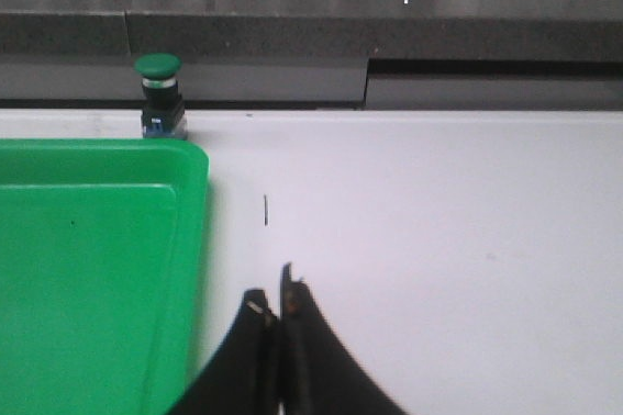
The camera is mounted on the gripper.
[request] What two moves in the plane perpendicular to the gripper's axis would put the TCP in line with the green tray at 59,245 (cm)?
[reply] Left by 14.2 centimeters, then down by 9.5 centimeters.
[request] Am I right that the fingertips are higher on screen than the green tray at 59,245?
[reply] No.
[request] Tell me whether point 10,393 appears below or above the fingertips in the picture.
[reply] Below.
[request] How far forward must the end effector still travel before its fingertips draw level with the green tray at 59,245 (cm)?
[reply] 22.3 centimeters.
